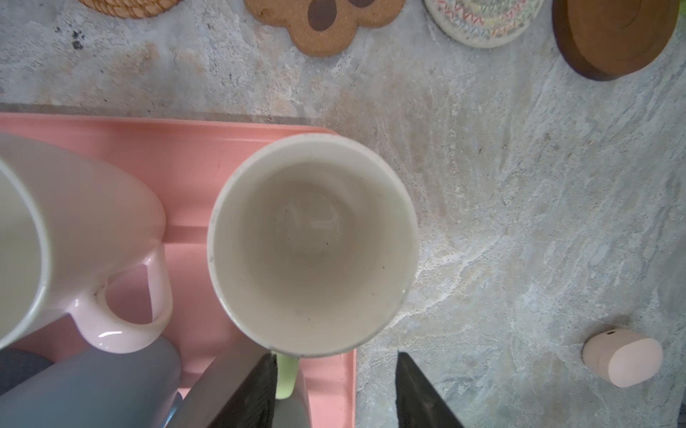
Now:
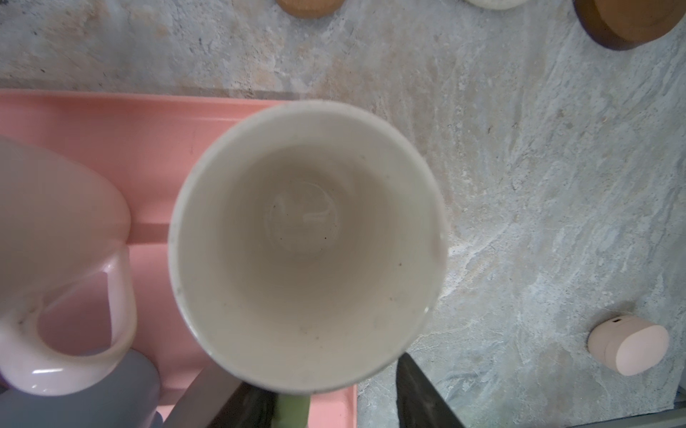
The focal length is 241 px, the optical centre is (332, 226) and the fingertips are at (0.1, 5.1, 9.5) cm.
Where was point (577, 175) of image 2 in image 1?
[566, 193]
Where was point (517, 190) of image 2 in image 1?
[508, 205]
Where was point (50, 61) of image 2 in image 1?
[111, 93]
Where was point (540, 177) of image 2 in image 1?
[530, 194]
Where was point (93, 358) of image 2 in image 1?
[143, 327]
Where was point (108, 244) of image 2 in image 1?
[149, 241]
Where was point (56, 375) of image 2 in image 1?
[118, 336]
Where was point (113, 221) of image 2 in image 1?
[153, 222]
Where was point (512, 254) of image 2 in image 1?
[504, 264]
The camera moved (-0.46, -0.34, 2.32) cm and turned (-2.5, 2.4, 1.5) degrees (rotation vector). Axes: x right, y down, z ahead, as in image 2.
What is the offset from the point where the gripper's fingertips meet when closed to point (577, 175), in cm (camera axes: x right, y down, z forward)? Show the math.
Match in image 1: (566, 193)
Lens distortion: small
Without the rotation = (566, 193) rotated by (2.5, -2.4, -1.5) degrees = (548, 178)
Shift in x = 548 − 577 = -29 px
Pixels from centre = 548 − 332 = 216 px
Depth = (focal length × move right − pixels from centre × move ahead) / shift = (241 × (-0.46) − 216 × 2.32) / (-29) = (-110.86 − 501.12) / (-29) = -611.98 / (-29) = 21.1 cm
Right of the camera ≈ 21.5 cm
Down from the camera ≈ -4.2 cm
From the fingertips = (right, down, depth) − fingertips = (21.5, -4.2, 21.1) − (0.1, 5.1, 9.5) = (21.4, -9.3, 11.6) cm
Between the fingers? no
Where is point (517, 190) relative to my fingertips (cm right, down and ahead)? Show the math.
Match in image 1: (508, 205)
Lens distortion: small
Without the rotation = (508, 205) rotated by (2.5, -2.4, -1.5) degrees = (493, 191)
Shift in x = 493 − 517 = -24 px
Pixels from centre = 493 − 332 = 161 px
Depth = (focal length × move right − pixels from centre × move ahead) / shift = (241 × (-0.46) − 161 × 2.32) / (-24) = (-110.86 − 373.52) / (-24) = -484.38 / (-24) = 20.2 cm
Right of the camera ≈ 15.6 cm
Down from the camera ≈ -2.8 cm
From the fingertips = (right, down, depth) − fingertips = (15.6, -2.8, 20.2) − (0.1, 5.1, 9.5) = (15.5, -7.9, 10.7) cm
Between the fingers? no
